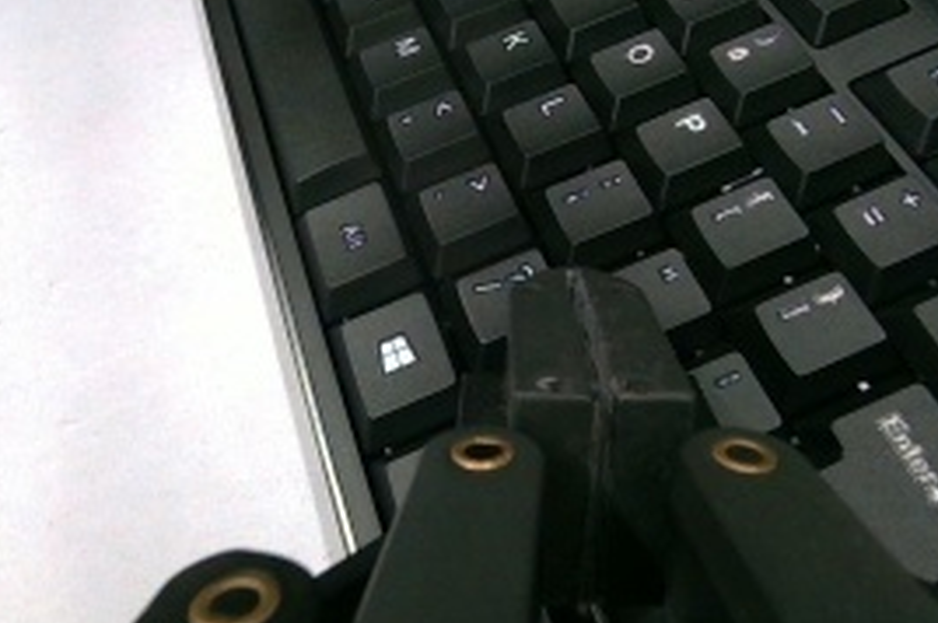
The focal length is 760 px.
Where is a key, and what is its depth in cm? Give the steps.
Position in the image: (663, 169)
Edges: (637, 178), (734, 129)
Size in the image = √((734 - 637)² + (178 - 129)²) = 109 px
Physical size ≈ 1.8 cm
Depth = focal length · physical size / size in the image = 760 · 1.8 / 109 = 12.6 cm
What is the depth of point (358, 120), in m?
0.145
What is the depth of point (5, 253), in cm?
16.1
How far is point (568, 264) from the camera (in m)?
0.122
